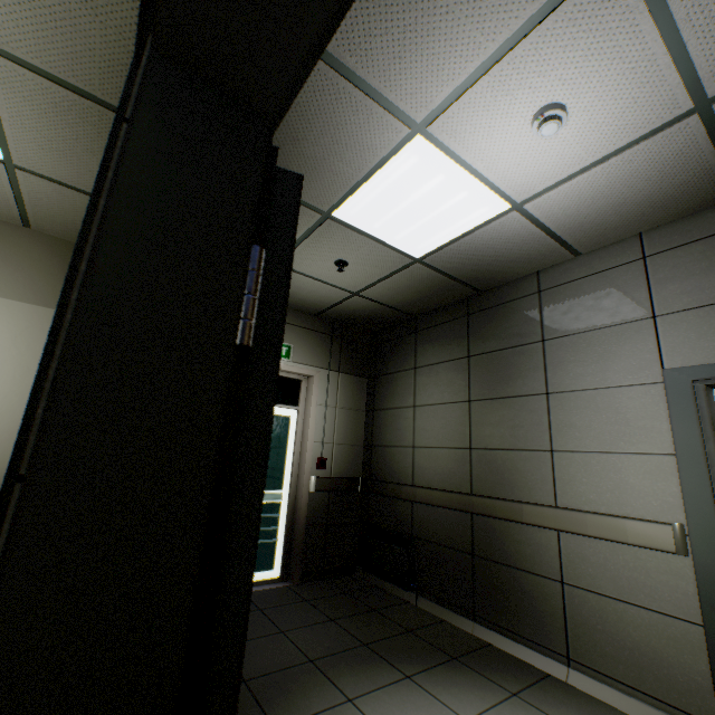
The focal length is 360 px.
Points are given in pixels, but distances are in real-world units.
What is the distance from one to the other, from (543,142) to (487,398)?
2.27 meters

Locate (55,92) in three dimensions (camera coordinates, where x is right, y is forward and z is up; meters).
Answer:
(-1.66, 1.96, 1.45)

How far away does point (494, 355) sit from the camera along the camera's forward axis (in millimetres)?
3646

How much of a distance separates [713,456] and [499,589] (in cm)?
193

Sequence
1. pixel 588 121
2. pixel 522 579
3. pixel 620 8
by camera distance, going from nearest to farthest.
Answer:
pixel 620 8
pixel 588 121
pixel 522 579

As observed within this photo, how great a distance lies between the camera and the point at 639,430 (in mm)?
2553

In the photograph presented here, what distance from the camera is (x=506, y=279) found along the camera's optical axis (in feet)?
11.9

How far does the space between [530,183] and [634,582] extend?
2.76 meters

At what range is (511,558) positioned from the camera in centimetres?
310

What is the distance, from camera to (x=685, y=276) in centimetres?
252

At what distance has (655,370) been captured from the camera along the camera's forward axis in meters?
2.55

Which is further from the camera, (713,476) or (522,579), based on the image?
(522,579)

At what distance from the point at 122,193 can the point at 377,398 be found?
4.66 metres

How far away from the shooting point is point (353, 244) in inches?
125

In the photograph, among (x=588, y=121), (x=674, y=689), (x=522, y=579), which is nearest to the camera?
(x=588, y=121)

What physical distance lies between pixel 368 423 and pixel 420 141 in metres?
3.72

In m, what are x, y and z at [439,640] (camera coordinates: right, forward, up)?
(0.70, 3.05, -2.42)

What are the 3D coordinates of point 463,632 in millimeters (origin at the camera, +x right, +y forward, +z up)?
(951, 3221, -2481)

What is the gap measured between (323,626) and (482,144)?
12.9ft

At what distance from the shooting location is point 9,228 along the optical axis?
3217 millimetres

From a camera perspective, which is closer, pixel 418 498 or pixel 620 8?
pixel 620 8

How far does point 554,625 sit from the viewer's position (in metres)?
2.73
